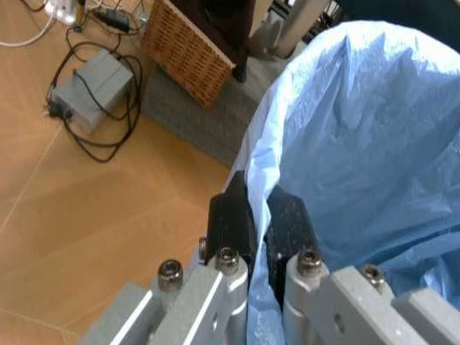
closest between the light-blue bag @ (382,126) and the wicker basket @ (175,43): light-blue bag
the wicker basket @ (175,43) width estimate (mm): 177
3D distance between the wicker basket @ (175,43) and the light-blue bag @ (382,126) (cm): 86.4
